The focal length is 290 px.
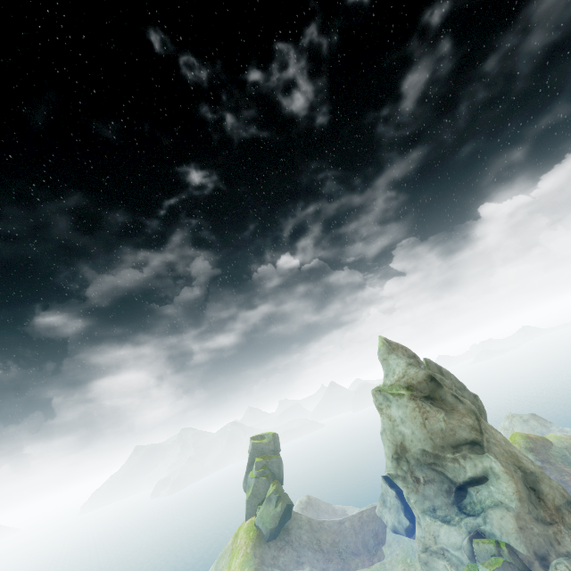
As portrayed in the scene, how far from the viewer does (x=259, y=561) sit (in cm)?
4794

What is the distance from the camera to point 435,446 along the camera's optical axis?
34375 millimetres

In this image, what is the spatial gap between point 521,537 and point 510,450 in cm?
877

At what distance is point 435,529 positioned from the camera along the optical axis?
31047 mm

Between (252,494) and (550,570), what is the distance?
160ft

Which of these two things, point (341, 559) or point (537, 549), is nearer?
point (537, 549)

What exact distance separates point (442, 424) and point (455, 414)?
7.20ft

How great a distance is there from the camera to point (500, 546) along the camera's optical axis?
2617 cm

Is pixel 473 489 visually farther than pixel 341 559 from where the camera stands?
No

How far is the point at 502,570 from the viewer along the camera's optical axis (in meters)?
24.5

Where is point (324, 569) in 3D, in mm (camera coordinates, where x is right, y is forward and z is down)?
(6449, 47438, 47215)

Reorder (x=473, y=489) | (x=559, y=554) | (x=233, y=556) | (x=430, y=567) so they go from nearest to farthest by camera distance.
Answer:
(x=559, y=554), (x=430, y=567), (x=473, y=489), (x=233, y=556)

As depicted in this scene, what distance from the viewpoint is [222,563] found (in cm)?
5503

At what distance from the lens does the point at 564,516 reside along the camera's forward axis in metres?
27.9

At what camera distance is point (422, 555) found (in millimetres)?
29859

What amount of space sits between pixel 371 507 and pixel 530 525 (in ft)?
119

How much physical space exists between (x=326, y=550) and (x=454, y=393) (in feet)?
126

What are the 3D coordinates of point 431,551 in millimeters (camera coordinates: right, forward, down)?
(15224, 29797, 27795)

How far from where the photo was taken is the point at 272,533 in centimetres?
5209

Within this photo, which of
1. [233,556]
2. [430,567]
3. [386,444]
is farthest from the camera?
[233,556]

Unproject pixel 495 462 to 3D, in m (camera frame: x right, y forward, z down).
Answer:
(22.77, 30.94, 19.19)

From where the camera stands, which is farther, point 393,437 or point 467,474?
point 393,437

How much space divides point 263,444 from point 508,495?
4686cm
